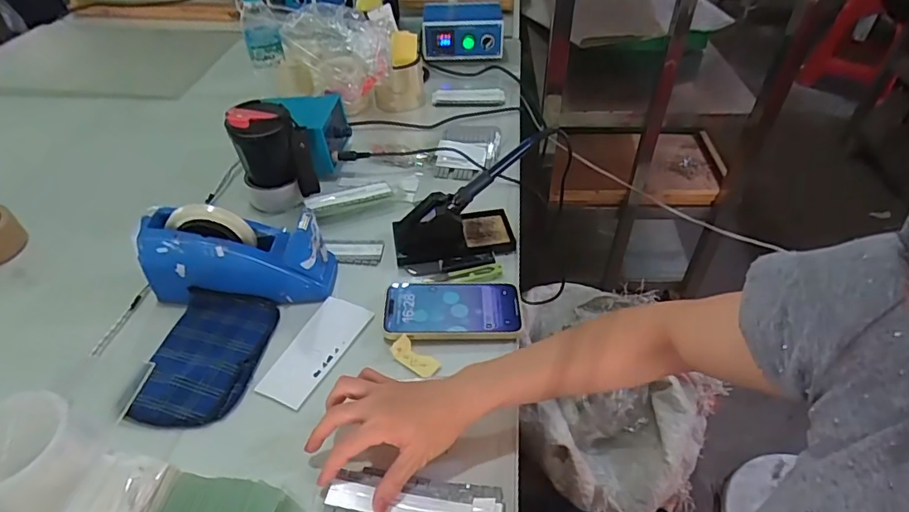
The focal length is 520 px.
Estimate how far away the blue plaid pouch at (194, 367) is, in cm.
57.7
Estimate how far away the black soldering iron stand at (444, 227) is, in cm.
69.5
